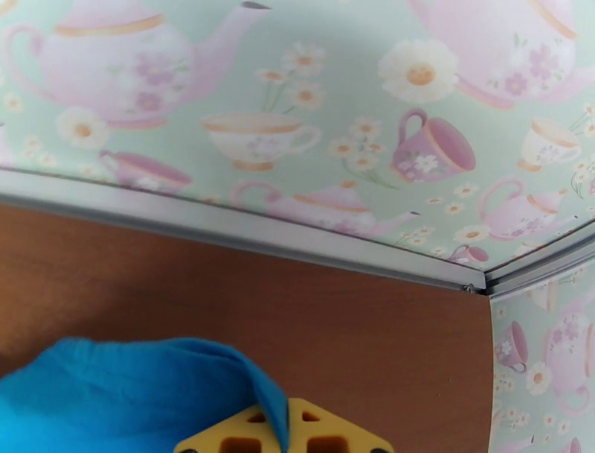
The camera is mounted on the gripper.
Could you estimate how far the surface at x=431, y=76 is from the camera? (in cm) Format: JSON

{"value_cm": 11.4}

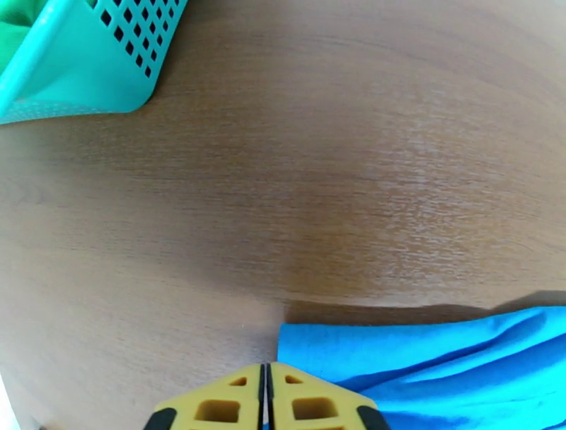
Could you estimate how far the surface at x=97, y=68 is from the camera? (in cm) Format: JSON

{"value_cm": 9.4}

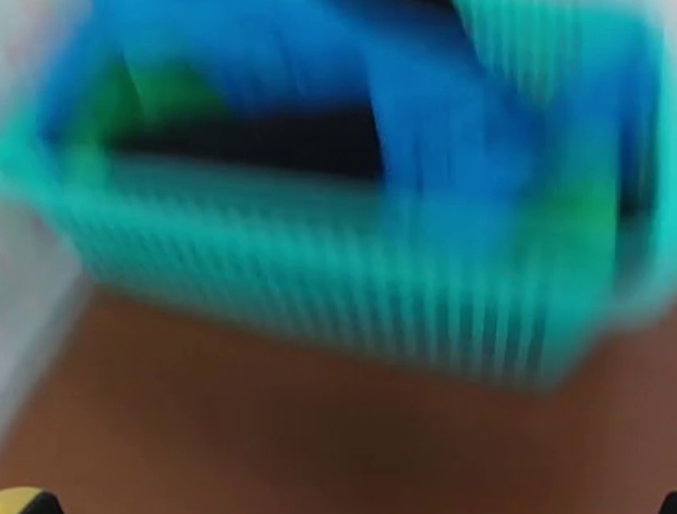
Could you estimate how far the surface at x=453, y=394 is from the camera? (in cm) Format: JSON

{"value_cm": 31.7}

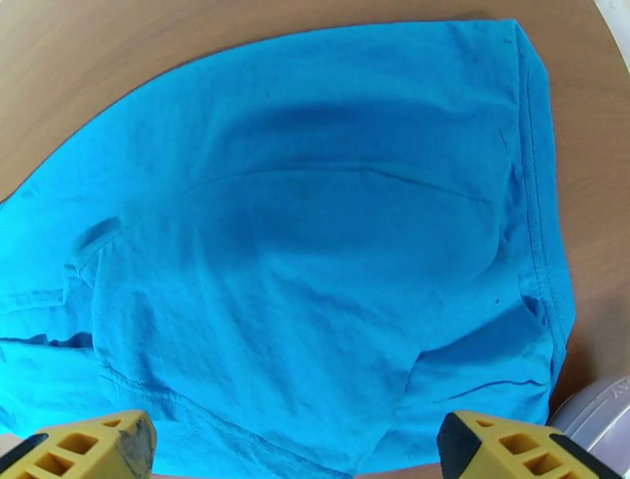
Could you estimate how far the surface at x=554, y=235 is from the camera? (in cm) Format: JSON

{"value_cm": 13.5}

